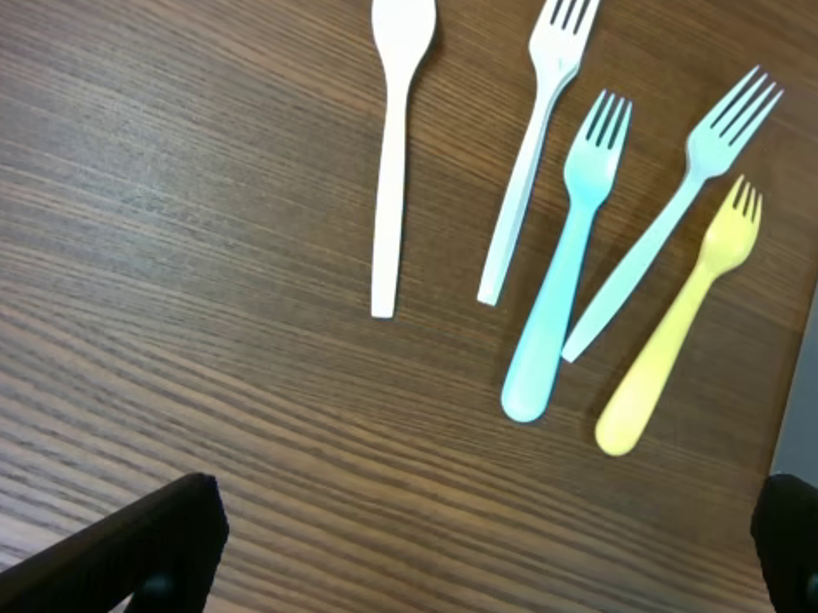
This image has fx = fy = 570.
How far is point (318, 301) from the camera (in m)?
0.241
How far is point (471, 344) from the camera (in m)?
0.257
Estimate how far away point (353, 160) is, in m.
0.249
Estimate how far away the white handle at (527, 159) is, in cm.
27.6
